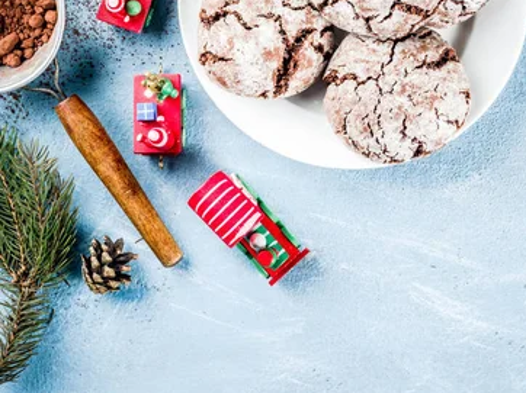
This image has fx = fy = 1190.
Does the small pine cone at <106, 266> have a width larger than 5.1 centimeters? nope
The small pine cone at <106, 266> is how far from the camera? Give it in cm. Somewhere near 64.8 centimeters.
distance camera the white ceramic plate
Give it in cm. The camera is 62.6 centimeters from the white ceramic plate.
